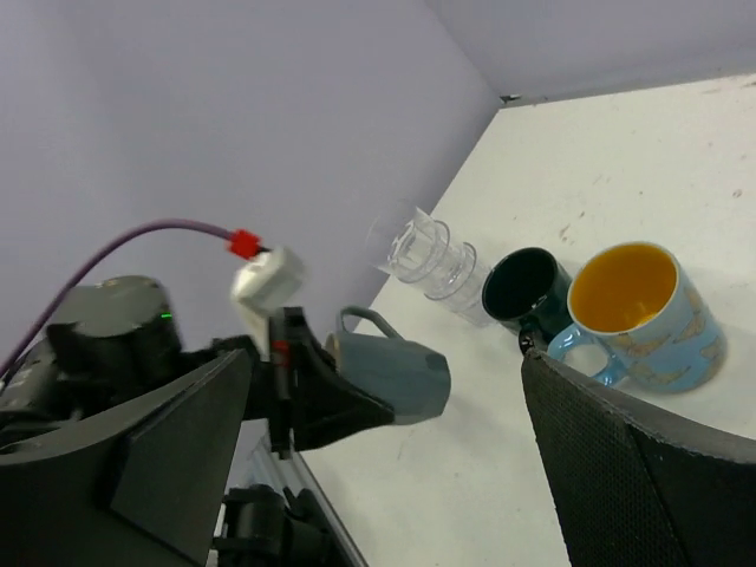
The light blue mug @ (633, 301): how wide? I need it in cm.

It's about 13.9 cm across.

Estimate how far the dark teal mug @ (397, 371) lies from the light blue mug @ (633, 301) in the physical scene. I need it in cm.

Approximately 20.9 cm.

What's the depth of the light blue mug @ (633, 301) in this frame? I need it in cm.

I'd say 39.2 cm.

